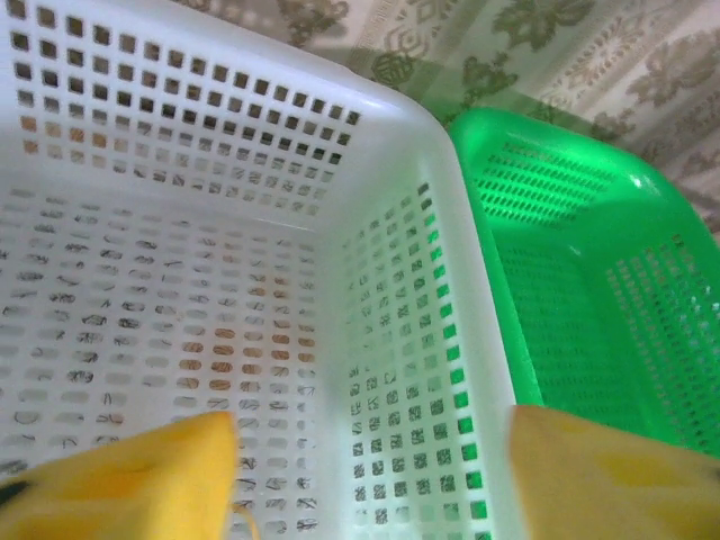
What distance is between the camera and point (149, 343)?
0.223 metres

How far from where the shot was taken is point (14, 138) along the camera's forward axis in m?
0.223

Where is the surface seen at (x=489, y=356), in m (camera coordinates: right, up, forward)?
(0.053, -0.036, 0.185)

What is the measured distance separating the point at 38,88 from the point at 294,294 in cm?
16.5

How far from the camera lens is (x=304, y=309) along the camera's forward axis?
0.889 feet

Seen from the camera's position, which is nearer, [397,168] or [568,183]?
[397,168]

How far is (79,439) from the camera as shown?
19.1 centimetres

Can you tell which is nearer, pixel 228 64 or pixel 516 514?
pixel 516 514

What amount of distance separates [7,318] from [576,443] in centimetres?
23.7

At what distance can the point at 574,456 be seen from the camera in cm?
6.9

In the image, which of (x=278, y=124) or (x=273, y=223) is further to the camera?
(x=273, y=223)

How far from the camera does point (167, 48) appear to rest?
0.204m

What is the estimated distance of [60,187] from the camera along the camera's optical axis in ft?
0.775

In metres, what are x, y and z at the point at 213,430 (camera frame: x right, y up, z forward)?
(-0.029, -0.031, 0.084)

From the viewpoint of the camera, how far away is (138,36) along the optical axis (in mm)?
198

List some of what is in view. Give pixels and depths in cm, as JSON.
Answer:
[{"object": "white basket", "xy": [461, 249], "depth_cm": 21.1}]

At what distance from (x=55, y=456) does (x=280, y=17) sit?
10.58 inches

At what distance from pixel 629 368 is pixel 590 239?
12.2cm
